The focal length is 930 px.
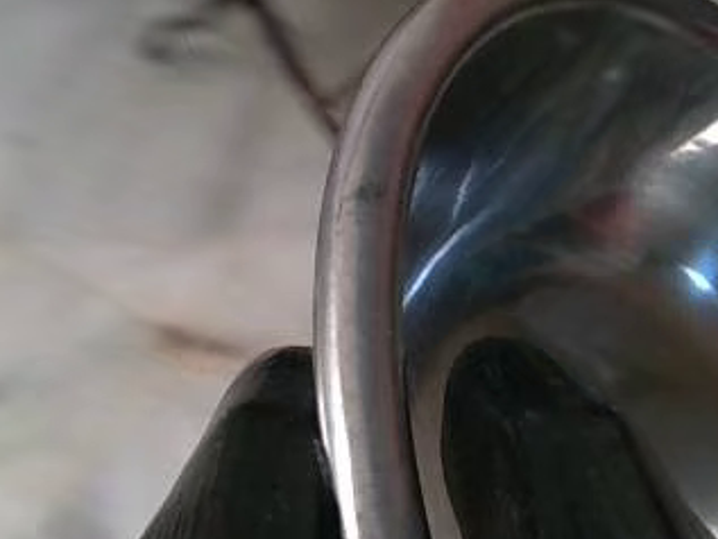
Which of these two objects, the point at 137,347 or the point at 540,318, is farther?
the point at 137,347

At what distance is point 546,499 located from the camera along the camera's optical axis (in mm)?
68

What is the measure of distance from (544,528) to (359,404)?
0.017m

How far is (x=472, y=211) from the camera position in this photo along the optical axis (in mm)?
135

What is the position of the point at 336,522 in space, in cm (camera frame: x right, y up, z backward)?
(-0.2, -1.9, -6.8)

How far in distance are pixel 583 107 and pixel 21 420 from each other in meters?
0.873

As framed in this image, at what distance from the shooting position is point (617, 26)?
5.46 inches

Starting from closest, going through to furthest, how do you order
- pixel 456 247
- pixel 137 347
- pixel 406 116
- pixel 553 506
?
pixel 553 506 → pixel 406 116 → pixel 456 247 → pixel 137 347

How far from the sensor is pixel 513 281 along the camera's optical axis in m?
0.148

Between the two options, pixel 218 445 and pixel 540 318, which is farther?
pixel 540 318

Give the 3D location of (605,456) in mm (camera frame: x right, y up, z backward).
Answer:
(19, -14, -70)

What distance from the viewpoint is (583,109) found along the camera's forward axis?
0.145 meters

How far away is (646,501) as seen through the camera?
0.218 feet

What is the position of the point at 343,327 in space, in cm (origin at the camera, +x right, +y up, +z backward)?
(-0.1, -0.5, -7.7)

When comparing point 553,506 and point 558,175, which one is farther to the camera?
point 558,175

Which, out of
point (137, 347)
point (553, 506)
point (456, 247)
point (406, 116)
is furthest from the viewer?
point (137, 347)

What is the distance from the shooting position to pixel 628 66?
14.6 cm

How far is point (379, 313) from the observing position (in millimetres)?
78

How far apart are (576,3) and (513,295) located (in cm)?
4.6

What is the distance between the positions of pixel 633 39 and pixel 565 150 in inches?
0.76

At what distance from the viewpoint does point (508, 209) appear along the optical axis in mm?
143

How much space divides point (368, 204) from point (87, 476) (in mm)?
841
